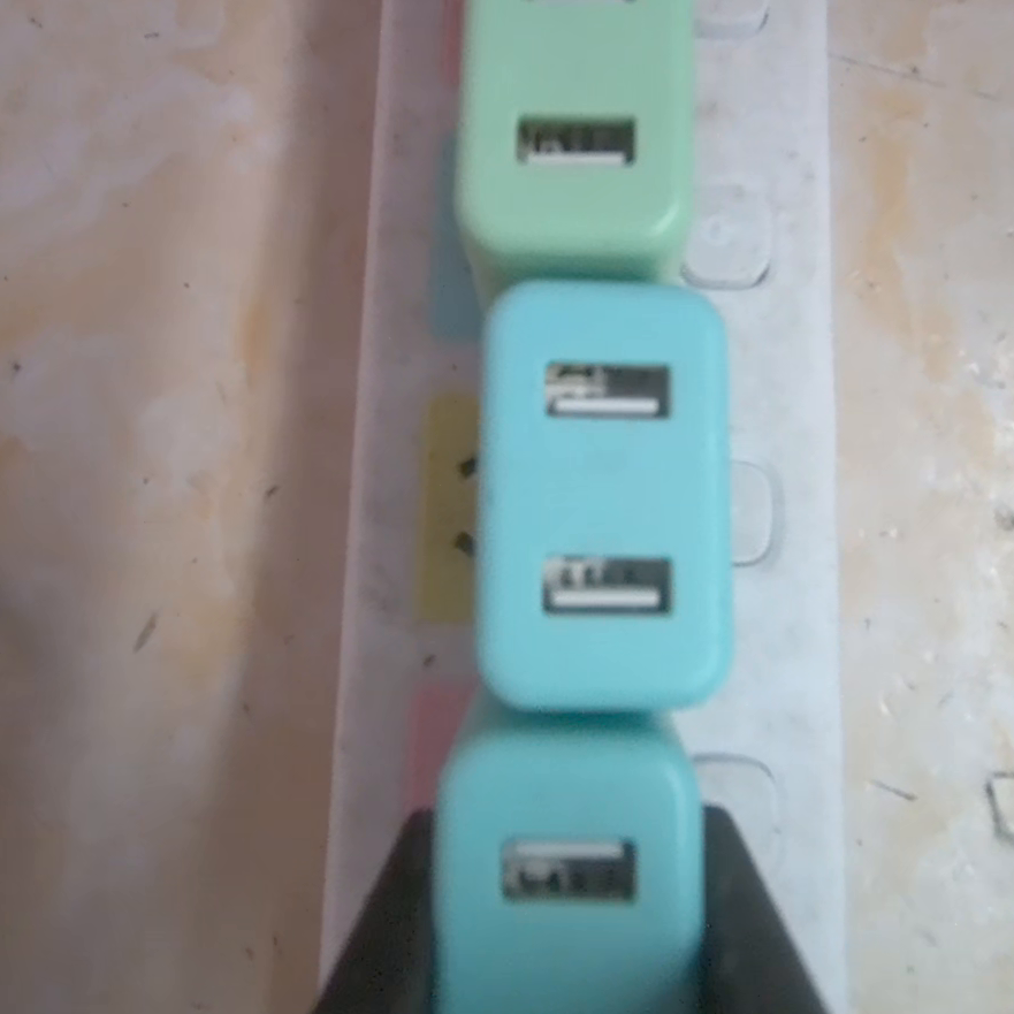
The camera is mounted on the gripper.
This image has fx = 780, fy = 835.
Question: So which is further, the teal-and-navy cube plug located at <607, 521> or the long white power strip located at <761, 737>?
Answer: long white power strip

